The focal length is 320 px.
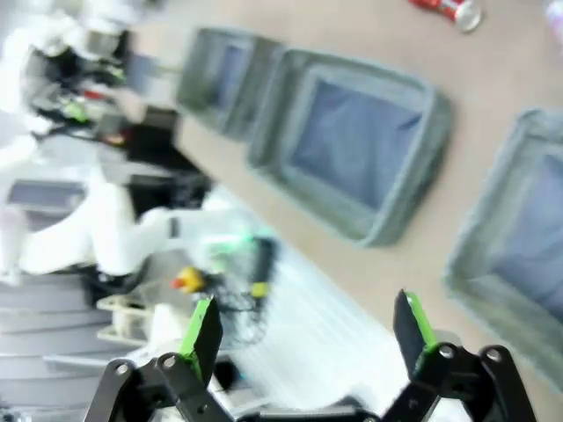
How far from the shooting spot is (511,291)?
293mm

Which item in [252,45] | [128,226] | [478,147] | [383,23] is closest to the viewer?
[478,147]

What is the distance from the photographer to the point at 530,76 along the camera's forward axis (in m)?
0.276

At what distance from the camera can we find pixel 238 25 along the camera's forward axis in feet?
2.370

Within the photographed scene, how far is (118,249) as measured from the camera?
0.699 m

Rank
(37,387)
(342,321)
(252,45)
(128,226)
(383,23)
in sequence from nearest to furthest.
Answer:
1. (383,23)
2. (252,45)
3. (342,321)
4. (128,226)
5. (37,387)

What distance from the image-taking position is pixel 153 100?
1.701 m

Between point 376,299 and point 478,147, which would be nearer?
point 478,147

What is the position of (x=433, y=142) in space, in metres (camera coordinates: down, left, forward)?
(-0.089, -0.179, 0.342)

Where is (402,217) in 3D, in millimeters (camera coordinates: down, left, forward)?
(-1, -156, 392)

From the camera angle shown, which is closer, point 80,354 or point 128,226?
point 128,226

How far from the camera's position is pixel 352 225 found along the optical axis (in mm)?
458

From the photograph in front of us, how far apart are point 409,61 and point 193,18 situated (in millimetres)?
3170

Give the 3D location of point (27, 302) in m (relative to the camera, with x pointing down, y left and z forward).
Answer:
(0.986, 2.949, 2.864)

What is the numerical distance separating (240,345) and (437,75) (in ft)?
2.844

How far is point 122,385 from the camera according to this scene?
7.9cm

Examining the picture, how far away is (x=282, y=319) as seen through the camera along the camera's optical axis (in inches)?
31.05

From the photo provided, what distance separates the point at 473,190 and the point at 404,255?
0.128 m

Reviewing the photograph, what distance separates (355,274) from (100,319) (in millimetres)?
3878

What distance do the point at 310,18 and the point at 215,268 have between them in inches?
27.94

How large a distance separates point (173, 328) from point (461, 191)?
1.017 m

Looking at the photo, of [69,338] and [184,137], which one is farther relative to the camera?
[69,338]

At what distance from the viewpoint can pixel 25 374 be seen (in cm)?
243.2
